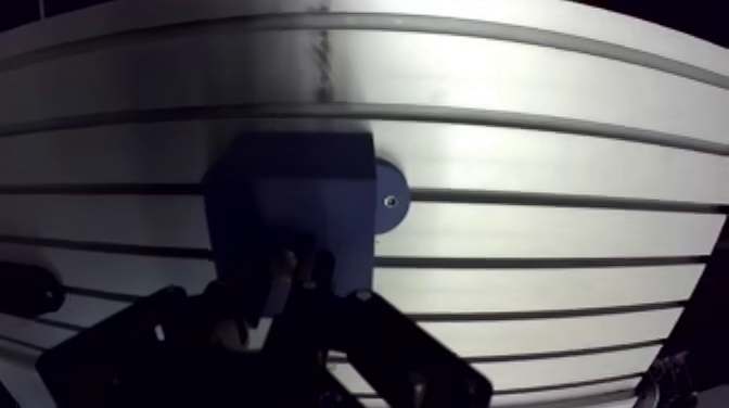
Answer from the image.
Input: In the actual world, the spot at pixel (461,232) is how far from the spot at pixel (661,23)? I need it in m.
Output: About 0.192m
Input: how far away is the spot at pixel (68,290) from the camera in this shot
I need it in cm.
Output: About 30.3cm
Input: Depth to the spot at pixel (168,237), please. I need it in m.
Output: About 0.267m
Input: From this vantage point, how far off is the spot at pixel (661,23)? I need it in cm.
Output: About 18.5cm
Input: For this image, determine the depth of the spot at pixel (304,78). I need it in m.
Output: About 0.214m
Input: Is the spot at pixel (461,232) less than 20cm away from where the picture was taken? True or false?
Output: False
